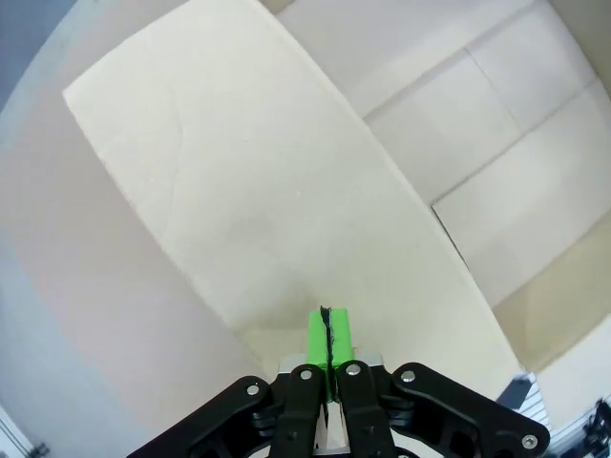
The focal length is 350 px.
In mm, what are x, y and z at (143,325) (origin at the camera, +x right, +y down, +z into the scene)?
(-189, 109, 368)

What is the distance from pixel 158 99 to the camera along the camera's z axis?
16.5 centimetres

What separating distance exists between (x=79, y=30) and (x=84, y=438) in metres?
0.671

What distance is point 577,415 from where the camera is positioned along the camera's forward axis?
223mm

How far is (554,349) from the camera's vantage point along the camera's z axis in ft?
0.678

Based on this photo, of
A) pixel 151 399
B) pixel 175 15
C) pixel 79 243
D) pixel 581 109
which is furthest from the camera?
pixel 151 399

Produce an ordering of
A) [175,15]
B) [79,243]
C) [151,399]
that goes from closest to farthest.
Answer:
[175,15] < [79,243] < [151,399]

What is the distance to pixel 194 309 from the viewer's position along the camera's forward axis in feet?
1.150

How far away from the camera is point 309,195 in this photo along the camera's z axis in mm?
183

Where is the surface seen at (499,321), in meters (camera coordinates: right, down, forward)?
(0.183, 0.082, 0.280)

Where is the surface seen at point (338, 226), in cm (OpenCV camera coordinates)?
(1.9, -0.4, 18.7)

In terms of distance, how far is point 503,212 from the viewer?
0.918 feet

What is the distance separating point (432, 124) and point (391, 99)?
41mm

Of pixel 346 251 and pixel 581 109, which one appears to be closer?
pixel 346 251

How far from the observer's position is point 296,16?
0.264 metres

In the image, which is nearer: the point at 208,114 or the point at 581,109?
the point at 208,114

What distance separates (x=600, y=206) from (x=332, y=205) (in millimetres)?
301

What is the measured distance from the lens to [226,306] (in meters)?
0.171

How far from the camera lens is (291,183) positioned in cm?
18.1

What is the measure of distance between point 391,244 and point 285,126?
8.9 cm

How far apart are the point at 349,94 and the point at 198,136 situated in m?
0.157

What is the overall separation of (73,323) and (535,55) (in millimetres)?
629

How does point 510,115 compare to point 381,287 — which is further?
point 510,115
